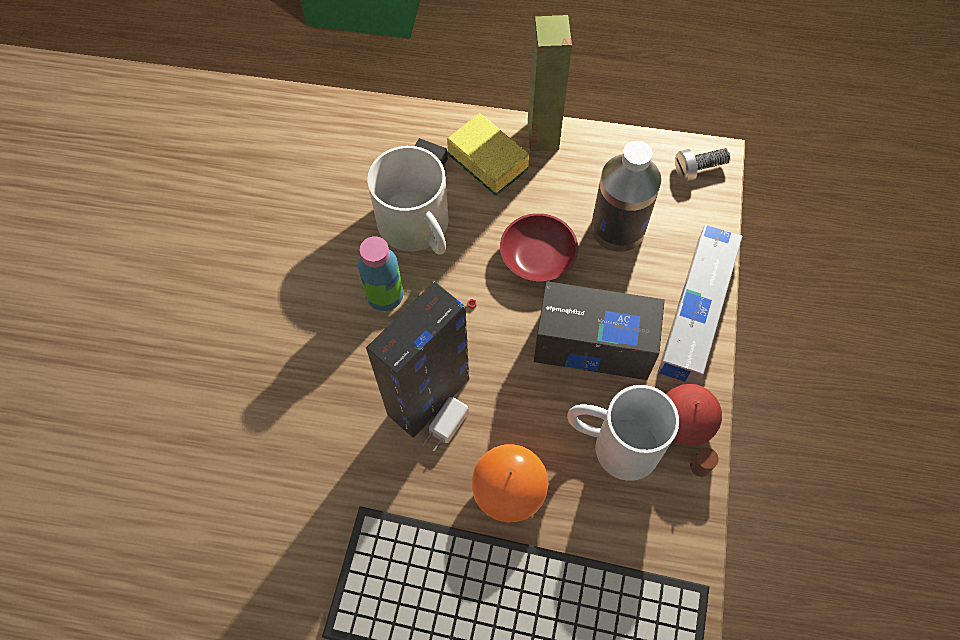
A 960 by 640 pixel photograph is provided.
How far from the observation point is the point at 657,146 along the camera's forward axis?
3.567ft

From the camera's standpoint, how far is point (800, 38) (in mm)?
2334

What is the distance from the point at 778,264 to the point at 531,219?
1.205 meters

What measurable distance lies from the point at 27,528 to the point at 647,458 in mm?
635

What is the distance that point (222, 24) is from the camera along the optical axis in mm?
2372

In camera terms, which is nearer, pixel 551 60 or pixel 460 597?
pixel 460 597

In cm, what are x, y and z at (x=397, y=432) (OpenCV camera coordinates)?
(-8.9, 12.1, 93.0)

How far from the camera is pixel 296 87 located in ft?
3.715

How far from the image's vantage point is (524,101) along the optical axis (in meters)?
2.251

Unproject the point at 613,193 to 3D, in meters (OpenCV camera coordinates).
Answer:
(0.144, -0.136, 0.930)

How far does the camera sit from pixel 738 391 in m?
1.904

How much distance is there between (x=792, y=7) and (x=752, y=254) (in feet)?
2.655

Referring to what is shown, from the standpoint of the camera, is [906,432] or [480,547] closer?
[480,547]

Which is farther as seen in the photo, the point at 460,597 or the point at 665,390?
the point at 665,390

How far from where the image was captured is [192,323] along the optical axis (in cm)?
98.8

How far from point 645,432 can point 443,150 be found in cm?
41.8

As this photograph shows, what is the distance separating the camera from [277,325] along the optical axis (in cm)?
98.6
